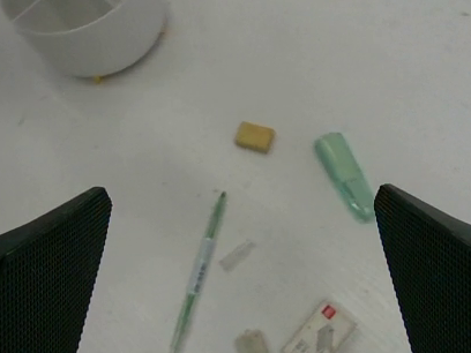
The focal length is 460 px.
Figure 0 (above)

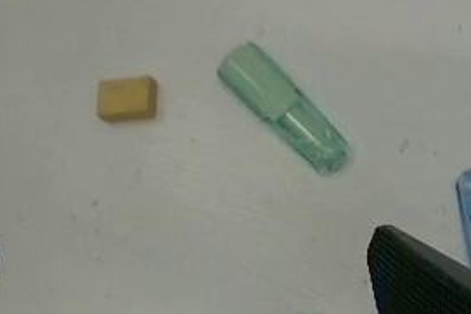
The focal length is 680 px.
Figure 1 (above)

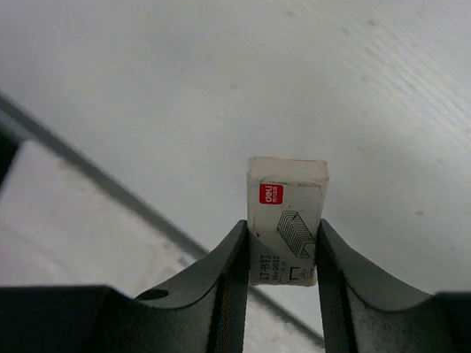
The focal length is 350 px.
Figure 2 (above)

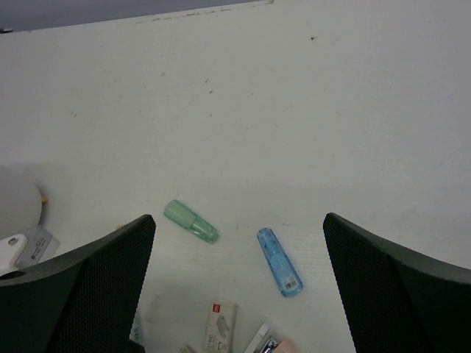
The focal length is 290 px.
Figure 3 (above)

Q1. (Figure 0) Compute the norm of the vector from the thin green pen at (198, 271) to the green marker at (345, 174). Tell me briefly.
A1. About 5.9 inches.

